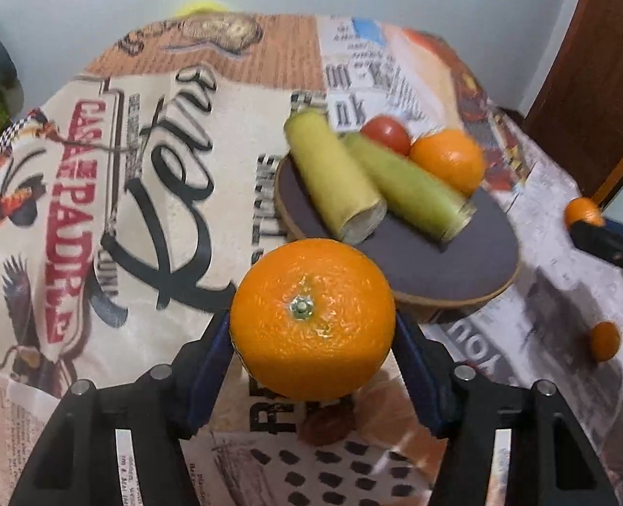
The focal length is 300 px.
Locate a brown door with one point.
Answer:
[613,51]

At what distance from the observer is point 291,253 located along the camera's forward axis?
4.18 inches

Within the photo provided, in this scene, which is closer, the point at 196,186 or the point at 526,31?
the point at 196,186

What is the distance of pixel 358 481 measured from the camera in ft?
0.375

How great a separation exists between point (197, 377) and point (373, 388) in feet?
0.324

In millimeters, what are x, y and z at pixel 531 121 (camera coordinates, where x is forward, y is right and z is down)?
(1543, 1586, -924)

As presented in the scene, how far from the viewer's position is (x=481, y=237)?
207 millimetres

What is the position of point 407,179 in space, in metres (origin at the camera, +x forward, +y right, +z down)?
(0.190, 0.065, -0.050)

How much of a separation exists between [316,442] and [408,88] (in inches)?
15.43

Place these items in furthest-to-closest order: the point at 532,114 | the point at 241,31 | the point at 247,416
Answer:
the point at 532,114 → the point at 241,31 → the point at 247,416

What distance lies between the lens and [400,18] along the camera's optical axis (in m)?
0.994

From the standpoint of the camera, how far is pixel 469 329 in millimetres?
168

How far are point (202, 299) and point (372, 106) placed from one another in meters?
0.275

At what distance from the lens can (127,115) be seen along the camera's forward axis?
0.235m

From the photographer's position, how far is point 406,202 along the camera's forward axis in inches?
7.56

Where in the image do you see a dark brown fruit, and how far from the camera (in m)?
[326, 424], 0.130 m

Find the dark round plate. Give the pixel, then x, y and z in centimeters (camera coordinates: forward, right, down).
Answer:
(434,264), at (18.6, 8.2, 0.8)

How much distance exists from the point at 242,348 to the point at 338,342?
3.4 cm

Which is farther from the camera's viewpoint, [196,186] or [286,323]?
[196,186]

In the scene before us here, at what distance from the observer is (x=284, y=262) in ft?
0.341
